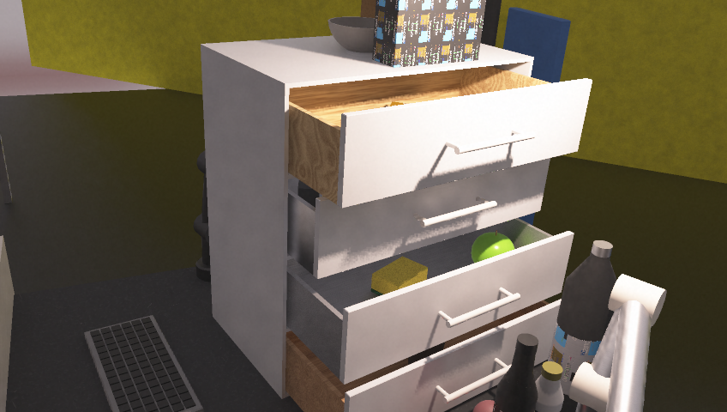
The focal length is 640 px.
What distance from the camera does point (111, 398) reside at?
3.494ft

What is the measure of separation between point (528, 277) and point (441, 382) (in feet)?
0.785

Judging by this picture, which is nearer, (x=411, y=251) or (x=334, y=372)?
(x=334, y=372)

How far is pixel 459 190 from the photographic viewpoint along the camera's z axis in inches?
41.37

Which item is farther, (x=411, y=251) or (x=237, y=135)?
(x=411, y=251)

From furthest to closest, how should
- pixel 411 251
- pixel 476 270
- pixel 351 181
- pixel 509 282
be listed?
1. pixel 411 251
2. pixel 509 282
3. pixel 476 270
4. pixel 351 181

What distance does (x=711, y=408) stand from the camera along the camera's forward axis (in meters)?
2.150

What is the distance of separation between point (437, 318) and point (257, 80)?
457 mm

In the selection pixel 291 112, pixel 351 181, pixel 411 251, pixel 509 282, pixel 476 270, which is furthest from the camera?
pixel 411 251

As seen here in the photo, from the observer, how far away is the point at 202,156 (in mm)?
1357

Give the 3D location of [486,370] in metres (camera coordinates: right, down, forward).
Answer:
(0.215, 0.287, 1.124)

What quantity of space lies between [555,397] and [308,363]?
383mm

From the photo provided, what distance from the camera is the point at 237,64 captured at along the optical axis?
988 mm

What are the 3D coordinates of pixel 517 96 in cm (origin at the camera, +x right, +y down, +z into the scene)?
(23.1, -16.4, 96.7)

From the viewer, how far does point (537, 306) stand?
1251 mm

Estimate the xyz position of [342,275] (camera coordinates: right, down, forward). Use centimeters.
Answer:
(-4.0, 13.2, 121.2)

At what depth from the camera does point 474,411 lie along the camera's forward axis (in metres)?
1.052

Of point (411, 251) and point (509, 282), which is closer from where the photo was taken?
point (509, 282)

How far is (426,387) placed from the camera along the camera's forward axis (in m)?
1.035

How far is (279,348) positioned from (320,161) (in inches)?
14.65

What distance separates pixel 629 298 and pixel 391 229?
35.4 centimetres

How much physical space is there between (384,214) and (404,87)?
13.59 inches

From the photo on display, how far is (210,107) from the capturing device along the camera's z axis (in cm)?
111.0
